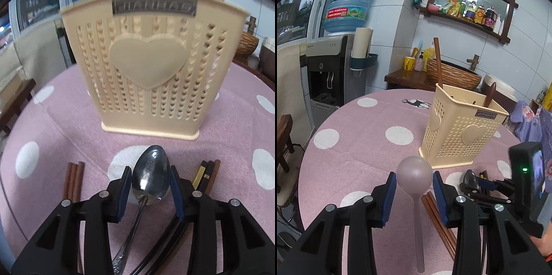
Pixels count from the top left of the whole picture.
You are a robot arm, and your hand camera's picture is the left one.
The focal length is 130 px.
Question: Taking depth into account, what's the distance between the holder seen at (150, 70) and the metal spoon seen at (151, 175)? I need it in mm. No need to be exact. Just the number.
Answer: 87

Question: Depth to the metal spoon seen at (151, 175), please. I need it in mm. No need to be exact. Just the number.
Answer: 108

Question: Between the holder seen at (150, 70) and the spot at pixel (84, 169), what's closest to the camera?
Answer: holder seen at (150, 70)

